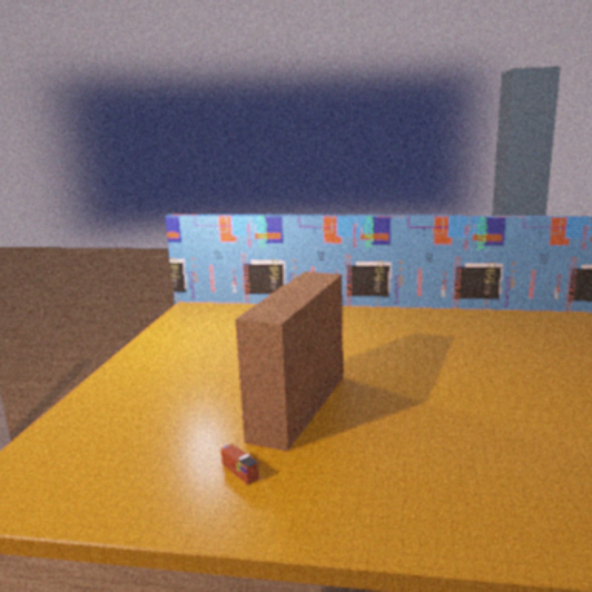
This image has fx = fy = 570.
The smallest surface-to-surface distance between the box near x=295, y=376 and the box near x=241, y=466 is 1.7 inches.
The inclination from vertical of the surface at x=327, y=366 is 0 degrees.
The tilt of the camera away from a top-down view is 72 degrees.
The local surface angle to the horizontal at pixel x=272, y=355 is 90 degrees.
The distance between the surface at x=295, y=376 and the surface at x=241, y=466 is 5.9 inches.
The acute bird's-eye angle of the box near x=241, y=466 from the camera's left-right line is 51 degrees.
